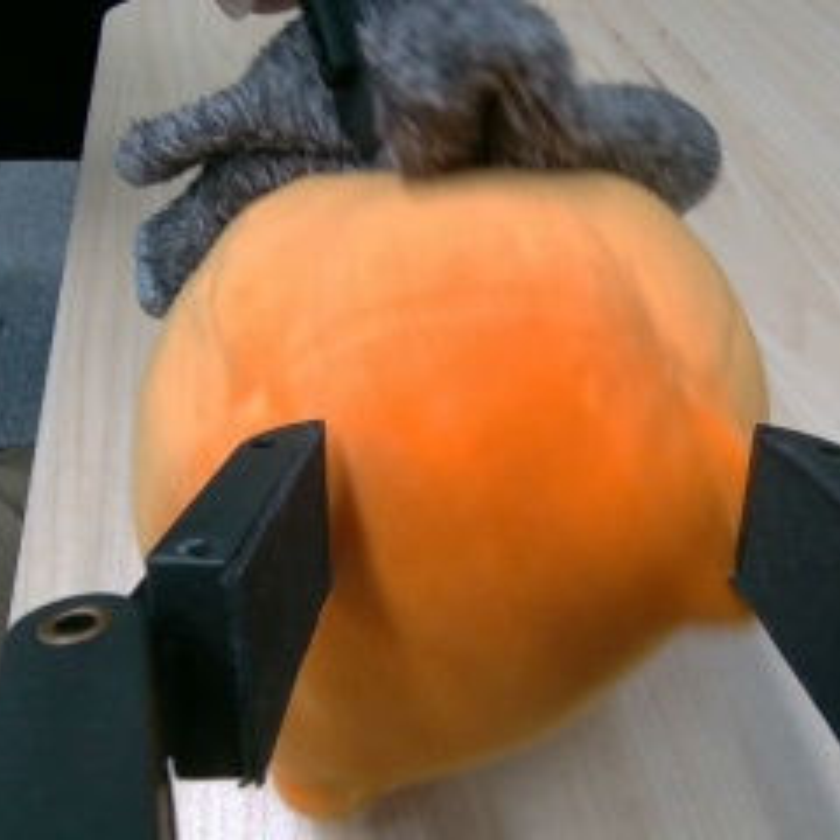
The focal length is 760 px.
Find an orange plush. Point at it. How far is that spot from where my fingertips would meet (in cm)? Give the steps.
Where the fingertips would meet: pixel (521, 464), depth ≈ 11.2 cm
Orange plush: pixel (491, 316), depth ≈ 11.9 cm
Ahead = object depth - fingertip depth = 11.9 - 11.2 = 0.7 cm
Right of the fingertips ≈ -0.4 cm
Down from the fingertips ≈ -2.3 cm
Distance = sqrt(ahead^2 + right^2 + down^2) = sqrt(0.7^2 + (-0.4)^2 + (-2.3)^2) = 2.4 cm
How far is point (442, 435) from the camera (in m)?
0.095
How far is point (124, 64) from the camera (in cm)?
37.6
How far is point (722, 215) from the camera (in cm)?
29.3
